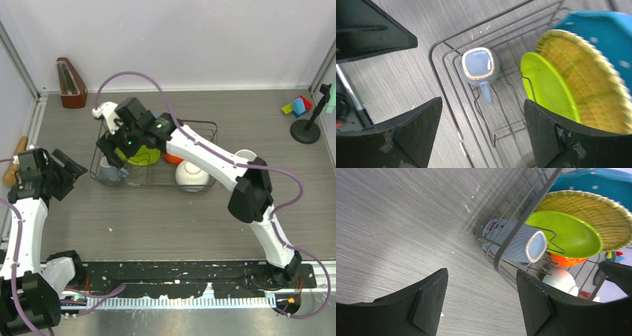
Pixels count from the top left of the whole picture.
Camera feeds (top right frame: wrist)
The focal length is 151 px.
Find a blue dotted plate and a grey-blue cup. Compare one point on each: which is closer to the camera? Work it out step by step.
Blue dotted plate: pixel (601, 31), depth ~ 16.2 cm
Grey-blue cup: pixel (478, 64), depth ~ 20.4 cm
Depths: 16.2 < 20.4
Closer: blue dotted plate
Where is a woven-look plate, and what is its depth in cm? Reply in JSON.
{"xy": [587, 80], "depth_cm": 17.7}
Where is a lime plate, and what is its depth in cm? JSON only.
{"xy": [545, 87], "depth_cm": 22.5}
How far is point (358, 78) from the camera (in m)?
0.344
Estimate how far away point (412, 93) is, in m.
0.335
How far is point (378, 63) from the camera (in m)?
0.338
